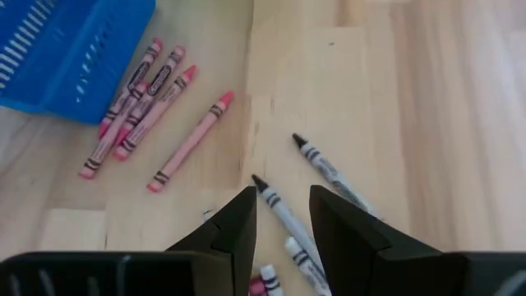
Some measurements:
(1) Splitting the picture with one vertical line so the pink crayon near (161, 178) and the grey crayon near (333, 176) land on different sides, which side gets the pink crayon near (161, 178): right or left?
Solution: left
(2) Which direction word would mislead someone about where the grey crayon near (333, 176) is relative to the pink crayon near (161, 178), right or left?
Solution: left
